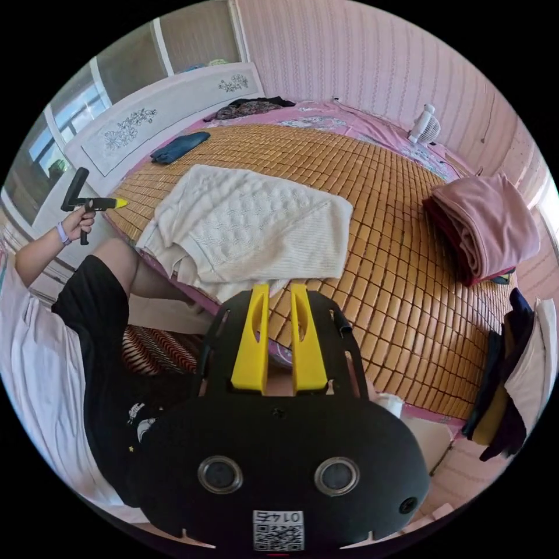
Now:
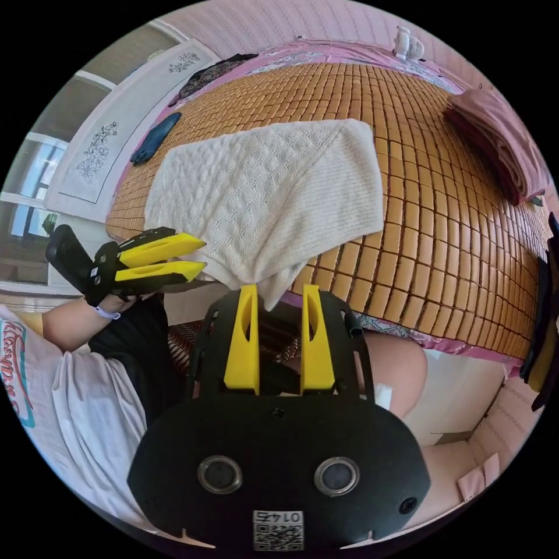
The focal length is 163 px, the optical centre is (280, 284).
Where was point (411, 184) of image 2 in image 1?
[367, 263]
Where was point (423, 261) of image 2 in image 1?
[360, 325]
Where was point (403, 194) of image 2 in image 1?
[357, 270]
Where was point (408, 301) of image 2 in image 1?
hidden
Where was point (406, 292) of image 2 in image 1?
hidden
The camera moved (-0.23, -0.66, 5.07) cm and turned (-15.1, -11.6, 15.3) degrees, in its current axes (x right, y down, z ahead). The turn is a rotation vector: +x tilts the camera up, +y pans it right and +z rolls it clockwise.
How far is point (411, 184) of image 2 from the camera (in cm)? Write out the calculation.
In image 1: (367, 263)
Lens distortion: too large to triangulate
Depth by eye: about 15.0 cm
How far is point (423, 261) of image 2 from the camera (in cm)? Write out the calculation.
In image 1: (360, 325)
Lens distortion: too large to triangulate
Depth by eye: about 14.7 cm
